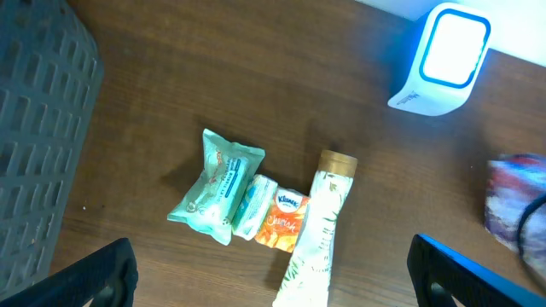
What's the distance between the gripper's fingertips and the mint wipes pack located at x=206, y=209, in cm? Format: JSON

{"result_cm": 23.9}

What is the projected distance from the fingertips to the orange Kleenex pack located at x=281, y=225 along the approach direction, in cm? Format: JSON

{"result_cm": 20.2}

